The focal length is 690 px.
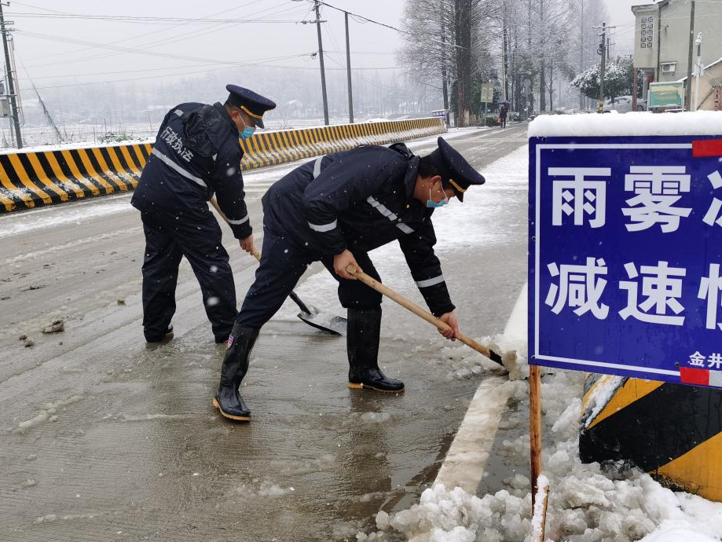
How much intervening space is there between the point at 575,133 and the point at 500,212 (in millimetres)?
7449

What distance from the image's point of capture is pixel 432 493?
8.27 feet

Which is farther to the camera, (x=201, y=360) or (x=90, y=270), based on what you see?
(x=90, y=270)

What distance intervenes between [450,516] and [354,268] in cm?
131

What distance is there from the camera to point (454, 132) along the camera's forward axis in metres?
37.7

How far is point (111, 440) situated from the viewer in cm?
333

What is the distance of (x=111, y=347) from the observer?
4594 mm

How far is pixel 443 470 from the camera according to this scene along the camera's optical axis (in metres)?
2.82

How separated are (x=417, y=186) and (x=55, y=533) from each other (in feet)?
6.57

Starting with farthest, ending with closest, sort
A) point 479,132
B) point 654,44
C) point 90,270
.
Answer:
point 654,44 → point 479,132 → point 90,270

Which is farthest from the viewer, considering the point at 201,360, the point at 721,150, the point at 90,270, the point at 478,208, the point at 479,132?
the point at 479,132

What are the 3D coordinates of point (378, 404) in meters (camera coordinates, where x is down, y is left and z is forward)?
(0.70, -0.09, 3.61)

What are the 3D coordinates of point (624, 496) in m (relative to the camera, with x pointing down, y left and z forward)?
(0.80, -0.93, 2.38)

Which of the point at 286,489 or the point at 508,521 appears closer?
the point at 508,521

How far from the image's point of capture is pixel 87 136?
54154 mm

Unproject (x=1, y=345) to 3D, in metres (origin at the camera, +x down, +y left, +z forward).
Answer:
(0.49, 2.35, 4.68)

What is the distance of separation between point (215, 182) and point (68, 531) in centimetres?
238

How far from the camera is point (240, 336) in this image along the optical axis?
3.56 m

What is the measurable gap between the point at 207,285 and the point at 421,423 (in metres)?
1.87

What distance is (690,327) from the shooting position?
1.91 metres

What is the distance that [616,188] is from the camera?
1941 millimetres

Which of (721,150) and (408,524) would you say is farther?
(408,524)

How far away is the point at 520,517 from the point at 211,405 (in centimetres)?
188
